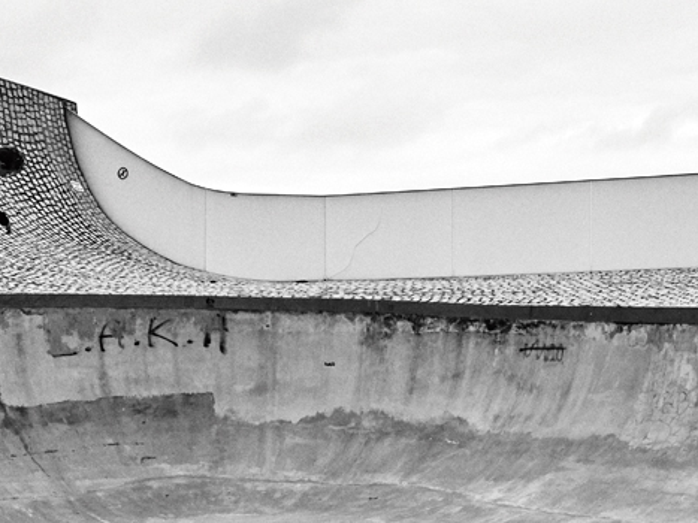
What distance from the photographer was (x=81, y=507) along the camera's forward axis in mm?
10211

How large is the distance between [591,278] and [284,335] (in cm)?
398

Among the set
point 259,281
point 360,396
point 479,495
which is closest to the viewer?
point 479,495

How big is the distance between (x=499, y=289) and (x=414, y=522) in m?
4.70

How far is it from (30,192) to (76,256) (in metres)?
2.21

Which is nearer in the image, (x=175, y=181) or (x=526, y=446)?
(x=526, y=446)

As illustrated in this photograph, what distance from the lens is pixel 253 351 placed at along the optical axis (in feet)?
42.0

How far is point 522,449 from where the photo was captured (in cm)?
1095

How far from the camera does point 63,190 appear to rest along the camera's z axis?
61.5 feet

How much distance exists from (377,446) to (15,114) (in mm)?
9556

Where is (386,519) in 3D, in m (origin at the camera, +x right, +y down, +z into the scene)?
(0.25, 1.71, 9.90)

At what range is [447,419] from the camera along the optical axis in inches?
462

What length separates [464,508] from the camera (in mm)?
10035

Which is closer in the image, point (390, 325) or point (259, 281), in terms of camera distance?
point (390, 325)

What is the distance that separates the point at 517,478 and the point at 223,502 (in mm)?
2090

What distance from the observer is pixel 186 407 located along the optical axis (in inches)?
486

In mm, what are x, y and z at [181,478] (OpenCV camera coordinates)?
(-1261, 1638, 11237)

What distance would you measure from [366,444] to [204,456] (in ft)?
4.22

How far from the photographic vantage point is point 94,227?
60.0 ft

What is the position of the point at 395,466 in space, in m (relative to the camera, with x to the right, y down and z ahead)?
(0.35, 1.55, 11.26)

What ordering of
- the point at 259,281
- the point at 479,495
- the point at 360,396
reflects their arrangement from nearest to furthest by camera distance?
the point at 479,495 → the point at 360,396 → the point at 259,281

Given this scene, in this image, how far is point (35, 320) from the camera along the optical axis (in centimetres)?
1214

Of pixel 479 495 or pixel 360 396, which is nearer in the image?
pixel 479 495
